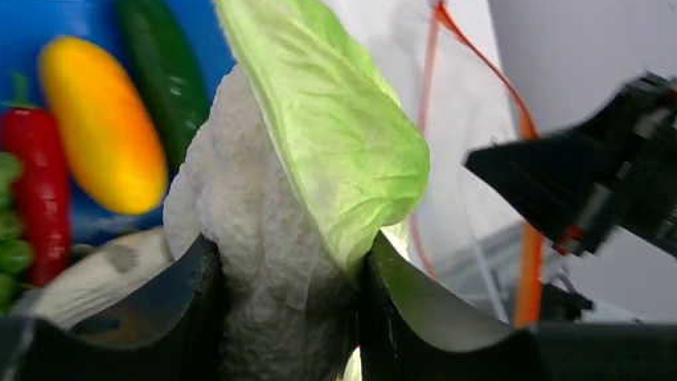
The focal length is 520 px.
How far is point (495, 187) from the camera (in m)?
0.332
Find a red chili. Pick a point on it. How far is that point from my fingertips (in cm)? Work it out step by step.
Where the fingertips would meet: pixel (294, 220), depth ~ 14.9 cm
Red chili: pixel (28, 134), depth ~ 29.2 cm
Forward = object depth - fingertip depth = 29.2 - 14.9 = 14.3 cm
Right of the fingertips ~ -15.3 cm
Down from the fingertips ~ -3.2 cm
Total distance = sqrt(forward**2 + right**2 + down**2) = sqrt(14.3**2 + (-15.3)**2 + (-3.2)**2) = 21.2 cm
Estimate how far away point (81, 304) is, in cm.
28.7
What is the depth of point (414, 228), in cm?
56.5
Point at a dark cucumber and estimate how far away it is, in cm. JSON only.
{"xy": [163, 62], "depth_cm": 35.3}
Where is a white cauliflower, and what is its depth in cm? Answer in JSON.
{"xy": [287, 345], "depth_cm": 10.8}
